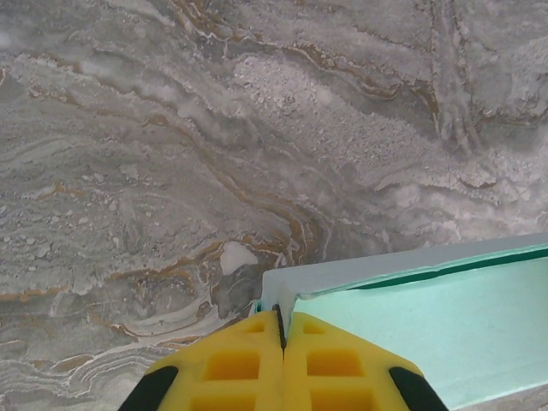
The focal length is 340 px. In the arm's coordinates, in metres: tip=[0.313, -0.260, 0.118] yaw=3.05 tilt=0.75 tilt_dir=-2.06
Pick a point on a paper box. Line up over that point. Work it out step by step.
Paper box: at (428, 312)
Where the gripper would land: (220, 309)
Offset right in the picture ~ 0.069 m
Offset up in the picture ~ 0.002 m
Picture right, in the arm's axes = (cos(yaw), sin(yaw)) = (cos(3.05), sin(3.05)) = (-0.996, 0.091)
Picture up, in the arm's axes = (-sin(yaw), cos(yaw)) = (-0.091, -0.996)
Move = offset right * picture right + offset up * picture up = 0.069 * (-0.996, 0.091) + 0.002 * (-0.091, -0.996) = (-0.069, 0.004) m
New position = tip + move = (0.313, -0.260) + (-0.069, 0.004) = (0.244, -0.256) m
Distance to move = sqrt((-0.069)**2 + 0.004**2) = 0.069 m
Lined up before moving (within 0.02 m)? 0.069 >= 0.02, so no
